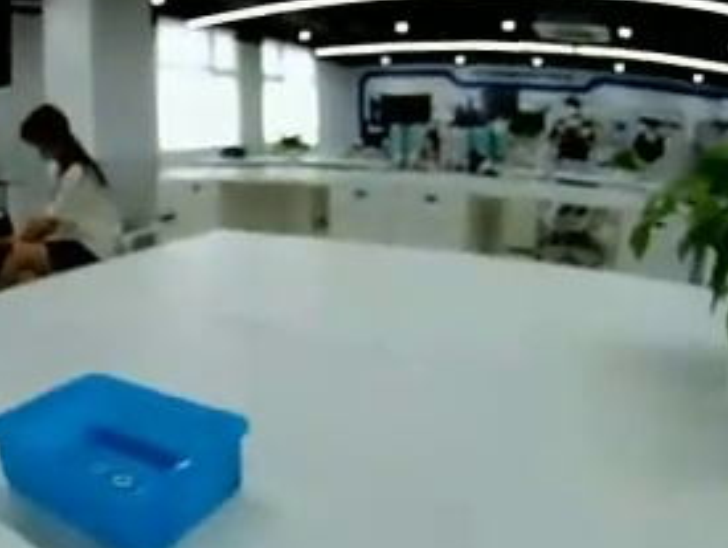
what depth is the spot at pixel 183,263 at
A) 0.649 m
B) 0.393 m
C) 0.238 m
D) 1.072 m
D) 1.072 m
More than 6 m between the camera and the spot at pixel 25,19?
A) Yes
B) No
B) No
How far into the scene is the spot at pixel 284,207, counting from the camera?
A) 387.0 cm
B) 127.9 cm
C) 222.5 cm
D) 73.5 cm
A) 387.0 cm
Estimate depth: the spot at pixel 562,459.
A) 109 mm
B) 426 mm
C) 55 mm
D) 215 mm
B) 426 mm
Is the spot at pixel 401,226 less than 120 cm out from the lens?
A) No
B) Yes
A) No
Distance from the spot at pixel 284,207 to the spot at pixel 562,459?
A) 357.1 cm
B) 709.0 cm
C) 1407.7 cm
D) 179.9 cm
A) 357.1 cm
